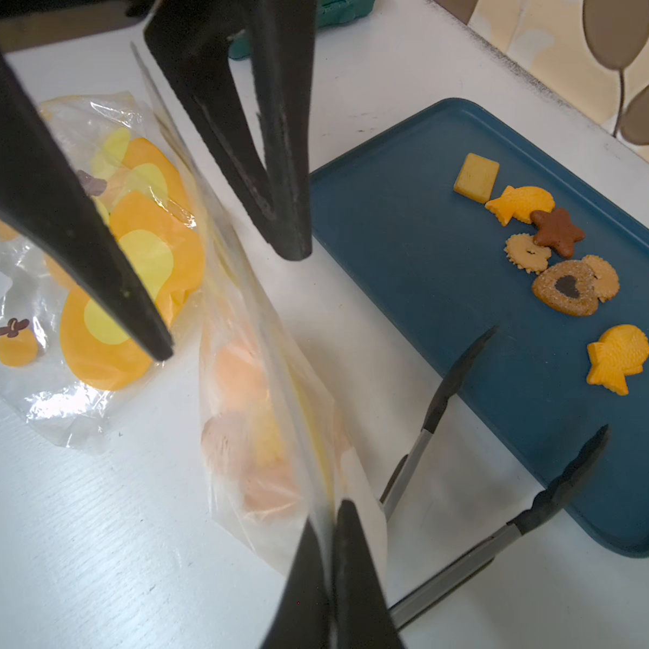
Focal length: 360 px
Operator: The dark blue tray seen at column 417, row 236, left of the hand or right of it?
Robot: Right
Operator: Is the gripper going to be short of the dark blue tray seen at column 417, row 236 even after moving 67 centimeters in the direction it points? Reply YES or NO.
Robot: NO
